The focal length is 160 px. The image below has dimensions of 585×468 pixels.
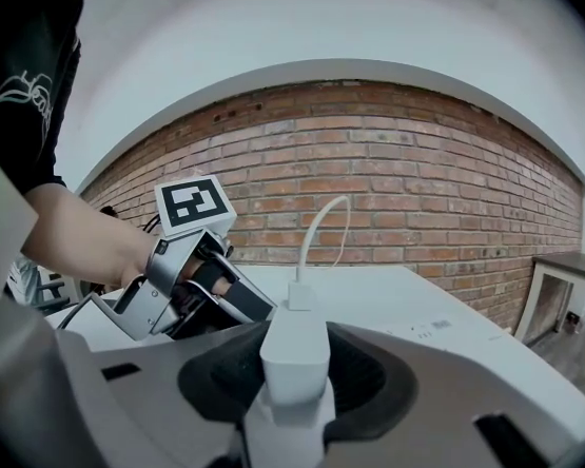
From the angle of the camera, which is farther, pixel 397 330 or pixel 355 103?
pixel 355 103

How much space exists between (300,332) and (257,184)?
21.97 inches

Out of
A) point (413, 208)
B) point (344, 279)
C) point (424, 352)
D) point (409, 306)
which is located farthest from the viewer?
point (413, 208)

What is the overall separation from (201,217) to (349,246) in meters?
0.480

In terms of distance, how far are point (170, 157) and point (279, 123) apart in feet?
1.887

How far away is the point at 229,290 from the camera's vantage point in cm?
12.3

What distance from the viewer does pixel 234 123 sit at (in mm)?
579

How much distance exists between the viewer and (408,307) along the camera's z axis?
0.223 m

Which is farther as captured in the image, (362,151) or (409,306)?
(362,151)

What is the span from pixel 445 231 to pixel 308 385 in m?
0.674

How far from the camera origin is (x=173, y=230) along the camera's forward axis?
109 millimetres

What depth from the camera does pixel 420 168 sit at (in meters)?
0.453

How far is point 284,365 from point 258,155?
2.067ft

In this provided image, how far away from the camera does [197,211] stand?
0.127m

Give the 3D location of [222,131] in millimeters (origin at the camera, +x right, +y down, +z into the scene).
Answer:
(-294, -439, 591)

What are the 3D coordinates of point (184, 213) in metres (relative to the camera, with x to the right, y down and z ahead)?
(-0.091, -0.018, 0.121)

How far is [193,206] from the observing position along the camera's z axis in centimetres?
12.9

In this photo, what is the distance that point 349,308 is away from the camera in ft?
0.808

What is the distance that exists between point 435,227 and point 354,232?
1.010 ft

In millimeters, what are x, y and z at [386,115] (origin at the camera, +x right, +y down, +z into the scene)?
(338, -442, 463)

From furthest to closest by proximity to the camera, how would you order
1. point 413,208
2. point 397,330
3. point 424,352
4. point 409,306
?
point 413,208 → point 409,306 → point 397,330 → point 424,352

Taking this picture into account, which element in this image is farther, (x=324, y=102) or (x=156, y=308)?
(x=324, y=102)

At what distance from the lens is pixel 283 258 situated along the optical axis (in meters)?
0.569
